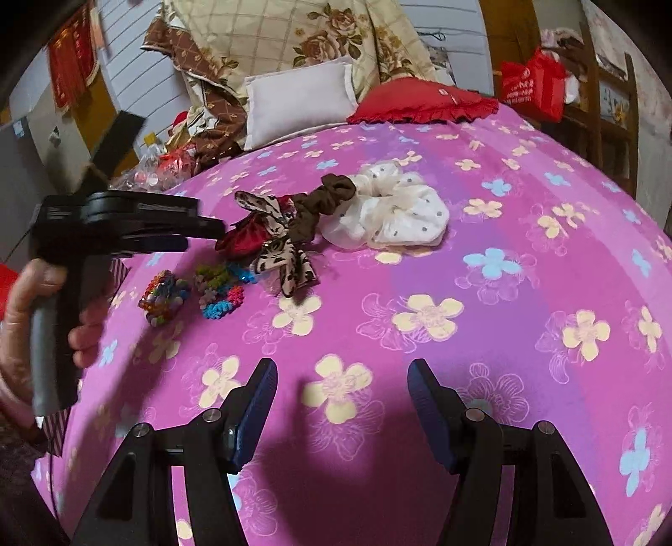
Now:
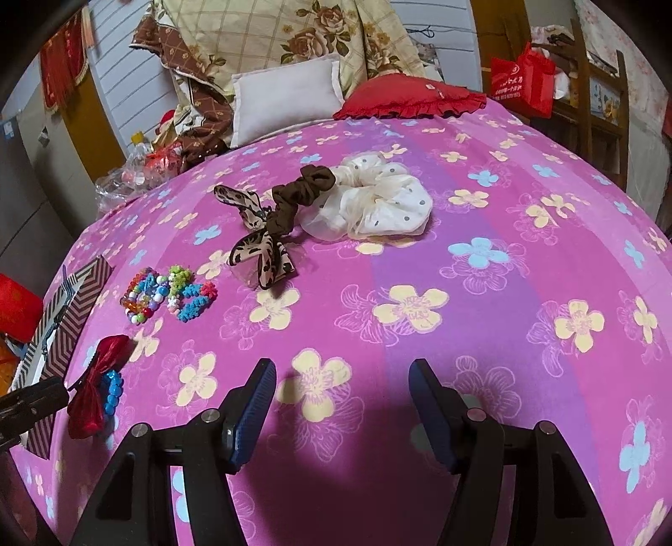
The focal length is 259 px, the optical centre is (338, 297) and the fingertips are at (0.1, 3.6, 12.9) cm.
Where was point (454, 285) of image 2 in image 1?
[468, 295]
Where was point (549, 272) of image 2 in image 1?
[558, 282]
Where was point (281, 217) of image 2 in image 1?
[303, 225]
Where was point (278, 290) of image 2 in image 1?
[300, 297]
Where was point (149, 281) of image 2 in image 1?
[168, 284]
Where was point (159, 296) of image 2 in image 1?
[179, 299]
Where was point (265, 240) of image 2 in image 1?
[288, 248]
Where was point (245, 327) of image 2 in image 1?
[268, 332]
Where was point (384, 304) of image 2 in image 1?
[403, 313]
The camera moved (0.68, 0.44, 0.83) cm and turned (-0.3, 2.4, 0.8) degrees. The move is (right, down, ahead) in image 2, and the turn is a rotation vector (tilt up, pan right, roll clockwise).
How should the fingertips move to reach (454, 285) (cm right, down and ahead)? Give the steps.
In image 1: (468, 295)
Lens distortion: small
With the camera's turn undone = (468, 295) rotated by (0.3, -2.4, -0.8) degrees = (455, 292)
Parallax in y = 292 - 285 = 7 px, too small to triangulate
Estimated depth ≈ 15.4 cm
Right of the camera ≈ 7.4 cm
Down from the camera ≈ -0.8 cm
From the fingertips = (right, down, depth) - fingertips = (7.4, -0.8, 15.4) - (0.1, 3.6, 12.9) = (7.3, -4.4, 2.5) cm
Between the fingers? no
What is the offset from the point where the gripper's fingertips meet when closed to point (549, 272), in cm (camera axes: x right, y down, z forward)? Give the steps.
In image 1: (558, 282)
Lens distortion: too large to triangulate
Estimated depth ≈ 14.1 cm
Right of the camera ≈ 15.3 cm
Down from the camera ≈ -1.9 cm
From the fingertips = (right, down, depth) - fingertips = (15.3, -1.9, 14.1) - (0.1, 3.6, 12.9) = (15.2, -5.5, 1.2) cm
Between the fingers? no
